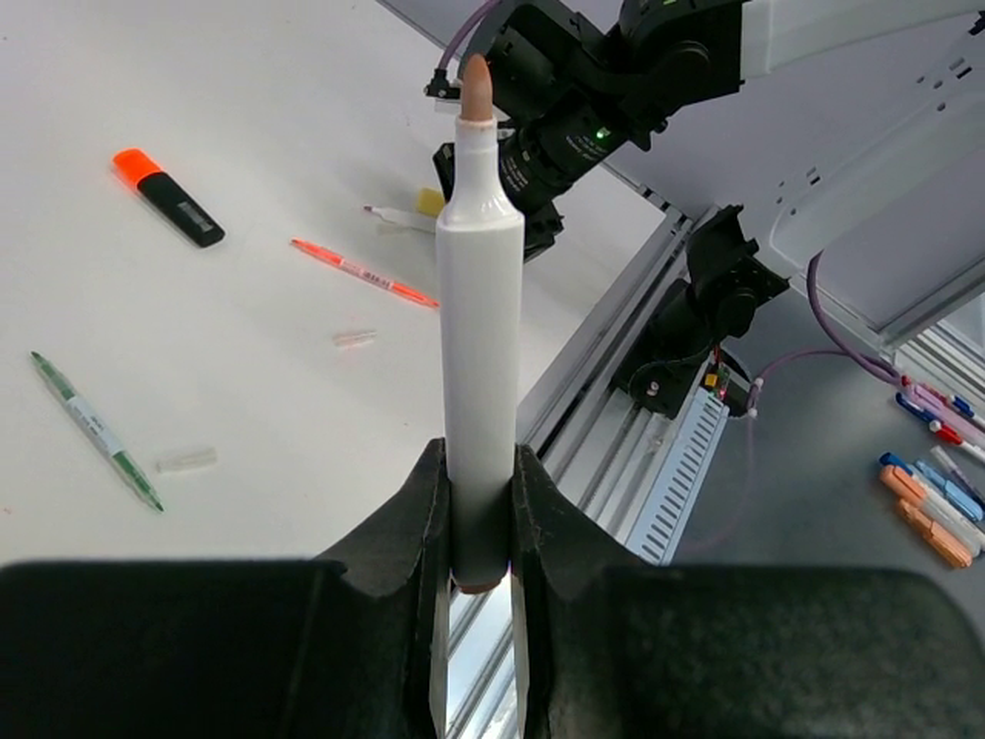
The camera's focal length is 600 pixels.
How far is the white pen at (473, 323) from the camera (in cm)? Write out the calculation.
Actual span ≈ 1.3 cm
Edge pixels: (440, 323), (519, 323)
Apparent span = 519 - 440 = 79 px
Depth = focal length · actual span / apparent span = 600 · 1.3 / 79 = 9.9 cm
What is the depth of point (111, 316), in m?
0.42
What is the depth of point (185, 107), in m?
0.56
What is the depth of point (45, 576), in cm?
3.3
